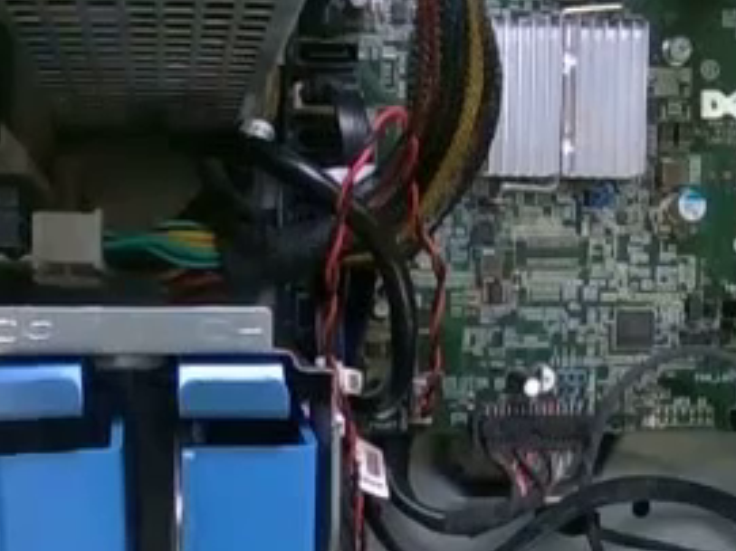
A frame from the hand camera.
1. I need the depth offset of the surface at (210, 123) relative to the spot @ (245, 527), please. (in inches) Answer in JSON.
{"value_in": 4.6}
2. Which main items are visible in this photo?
Circuit board, heatsink, cables, connectors, plastic caddies and metal casing
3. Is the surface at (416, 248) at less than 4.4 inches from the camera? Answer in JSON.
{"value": false}
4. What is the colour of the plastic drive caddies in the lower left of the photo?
Blue
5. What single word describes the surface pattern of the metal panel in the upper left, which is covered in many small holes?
Perforated
